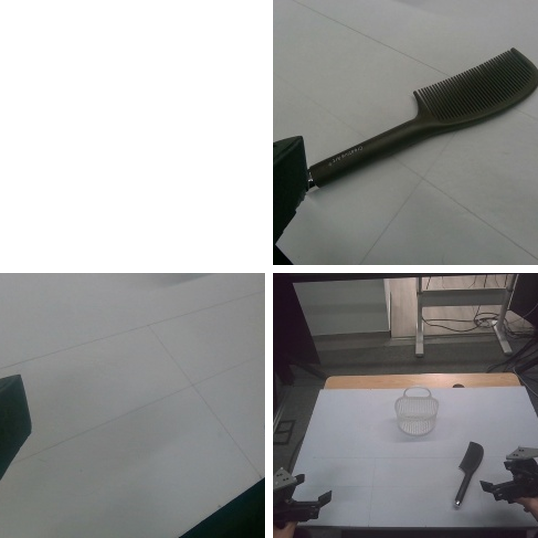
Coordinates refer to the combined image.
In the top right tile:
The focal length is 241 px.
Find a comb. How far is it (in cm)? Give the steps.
Position in the image: (434, 118)
Endpoints: (319, 161), (535, 67)
Size in pixels = sqrt((535 - 319)**2 + (161 - 67)**2) = 236 px
Actual size ~ 20.5 cm
Distance from the camera = focal length * actual size / size in pixels = 241 * 20.5 / 236 = 20.9 cm
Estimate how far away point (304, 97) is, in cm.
23.9
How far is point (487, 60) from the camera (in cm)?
22.4
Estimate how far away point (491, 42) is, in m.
0.232
